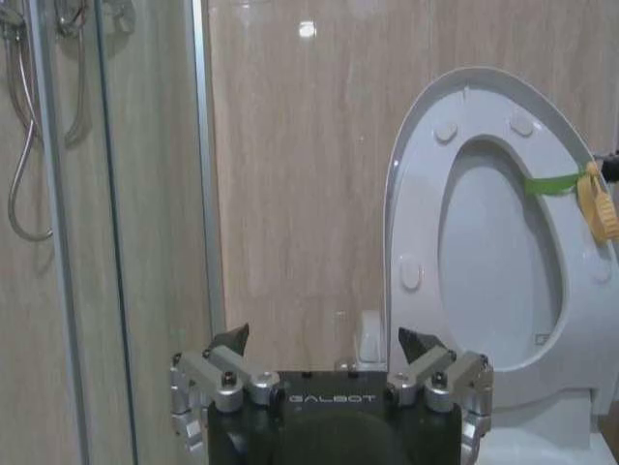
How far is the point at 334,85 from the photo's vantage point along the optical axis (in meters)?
0.779

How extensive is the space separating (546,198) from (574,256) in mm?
76

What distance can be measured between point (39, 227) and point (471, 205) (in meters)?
1.042

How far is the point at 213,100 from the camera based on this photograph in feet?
2.606

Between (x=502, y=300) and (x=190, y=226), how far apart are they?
680 mm

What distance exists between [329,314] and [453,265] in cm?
36.7

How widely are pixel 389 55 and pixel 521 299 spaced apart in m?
0.505

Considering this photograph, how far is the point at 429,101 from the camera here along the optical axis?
0.543 meters

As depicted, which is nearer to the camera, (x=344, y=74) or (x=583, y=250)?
(x=583, y=250)

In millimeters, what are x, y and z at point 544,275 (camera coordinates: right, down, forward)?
(380, 45, 517)

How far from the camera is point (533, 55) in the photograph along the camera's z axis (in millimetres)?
753

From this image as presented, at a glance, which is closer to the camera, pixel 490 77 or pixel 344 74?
pixel 490 77

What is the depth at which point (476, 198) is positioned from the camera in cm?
54.4

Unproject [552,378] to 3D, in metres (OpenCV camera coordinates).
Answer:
(0.367, 0.161, 0.482)

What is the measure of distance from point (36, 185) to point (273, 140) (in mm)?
629

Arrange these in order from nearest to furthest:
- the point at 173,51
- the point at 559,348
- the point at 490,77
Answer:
1. the point at 559,348
2. the point at 490,77
3. the point at 173,51

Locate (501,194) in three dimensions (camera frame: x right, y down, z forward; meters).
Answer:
(0.323, -0.058, 0.540)

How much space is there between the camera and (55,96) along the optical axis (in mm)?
382

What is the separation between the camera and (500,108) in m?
0.524

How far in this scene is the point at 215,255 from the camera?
2.643 feet

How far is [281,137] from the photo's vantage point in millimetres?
797

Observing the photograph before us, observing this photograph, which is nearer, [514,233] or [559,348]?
[559,348]

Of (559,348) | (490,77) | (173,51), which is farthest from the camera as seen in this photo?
(173,51)
